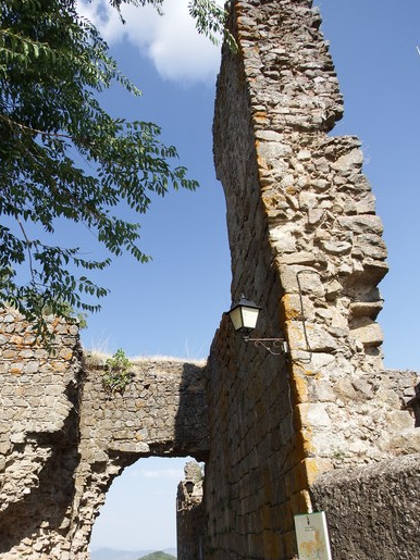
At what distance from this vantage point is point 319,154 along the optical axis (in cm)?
405

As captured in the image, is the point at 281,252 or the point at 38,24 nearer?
the point at 281,252

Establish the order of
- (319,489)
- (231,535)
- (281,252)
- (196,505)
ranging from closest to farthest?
(319,489), (281,252), (231,535), (196,505)

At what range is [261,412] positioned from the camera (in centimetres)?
400

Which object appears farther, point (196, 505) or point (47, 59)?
point (196, 505)

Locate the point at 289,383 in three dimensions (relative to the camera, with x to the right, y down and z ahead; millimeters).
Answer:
(558, 723, 3127)

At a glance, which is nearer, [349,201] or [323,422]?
[323,422]

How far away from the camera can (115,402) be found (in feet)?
29.8

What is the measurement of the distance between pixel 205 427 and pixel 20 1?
7.59 metres

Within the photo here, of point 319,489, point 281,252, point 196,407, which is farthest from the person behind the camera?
point 196,407

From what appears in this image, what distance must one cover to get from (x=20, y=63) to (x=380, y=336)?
353 centimetres

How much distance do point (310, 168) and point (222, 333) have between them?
319 centimetres

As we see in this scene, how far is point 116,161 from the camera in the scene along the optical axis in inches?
181

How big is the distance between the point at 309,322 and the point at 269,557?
1.97 m

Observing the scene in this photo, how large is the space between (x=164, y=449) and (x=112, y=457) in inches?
41.2

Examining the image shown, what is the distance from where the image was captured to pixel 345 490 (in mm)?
2313

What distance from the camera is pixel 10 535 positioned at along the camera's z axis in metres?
6.61

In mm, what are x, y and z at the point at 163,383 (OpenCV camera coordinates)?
(-983, 2202, 9445)

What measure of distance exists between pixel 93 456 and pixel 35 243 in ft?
18.1

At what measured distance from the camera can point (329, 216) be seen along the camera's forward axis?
12.4 feet

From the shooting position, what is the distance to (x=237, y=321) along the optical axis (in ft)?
11.9

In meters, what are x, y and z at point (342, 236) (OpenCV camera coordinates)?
(1.08, -0.35, 3.70)

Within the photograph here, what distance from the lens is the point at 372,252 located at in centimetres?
361
